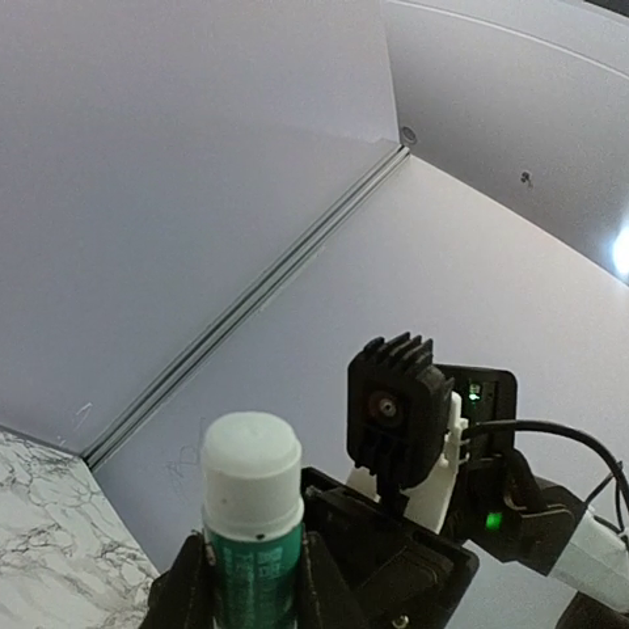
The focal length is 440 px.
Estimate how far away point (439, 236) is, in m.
0.806
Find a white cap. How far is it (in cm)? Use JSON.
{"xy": [252, 448], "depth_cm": 7.2}
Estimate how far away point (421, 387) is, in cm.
14.0
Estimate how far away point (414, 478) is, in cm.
15.2
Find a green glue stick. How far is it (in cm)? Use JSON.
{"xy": [252, 510], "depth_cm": 7.0}
